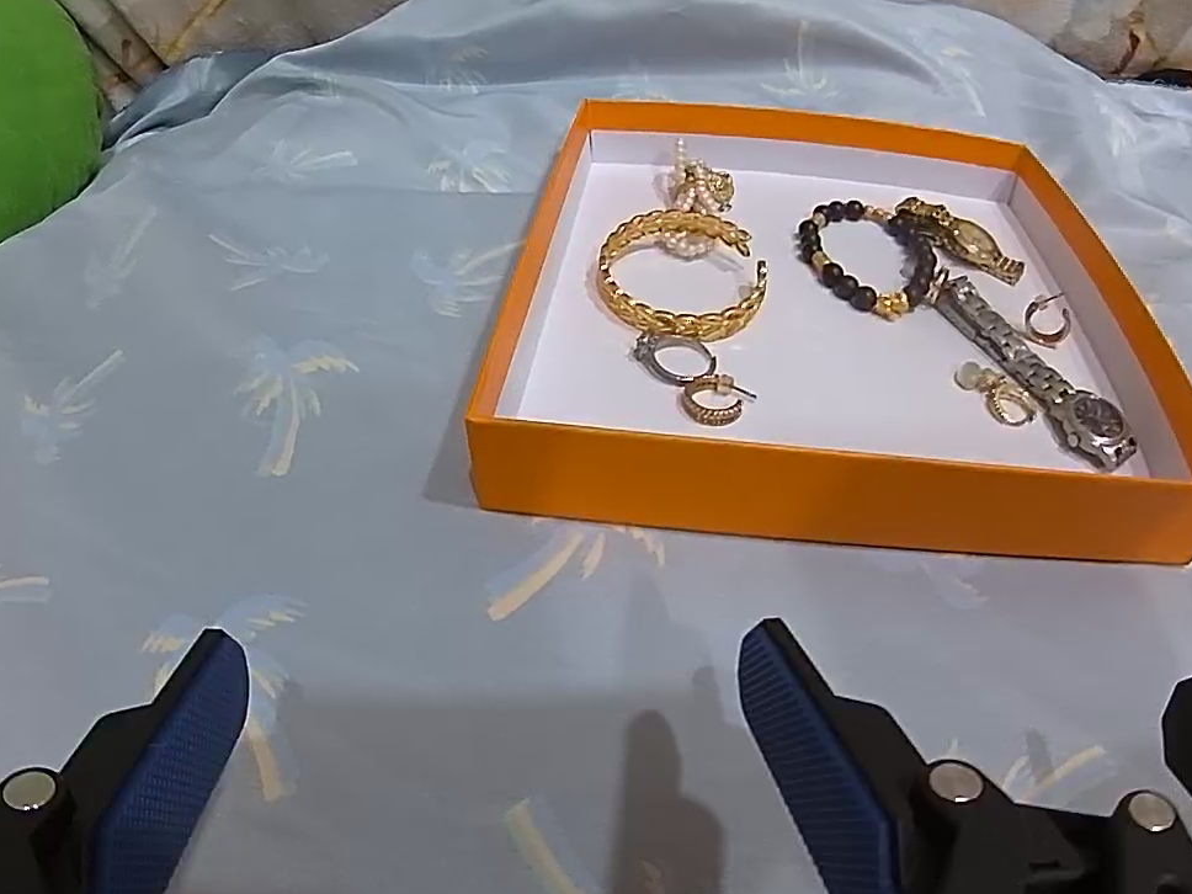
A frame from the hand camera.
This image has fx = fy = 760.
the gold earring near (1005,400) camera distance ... 19.5 centimeters.
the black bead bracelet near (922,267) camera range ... 23.7 centimeters.
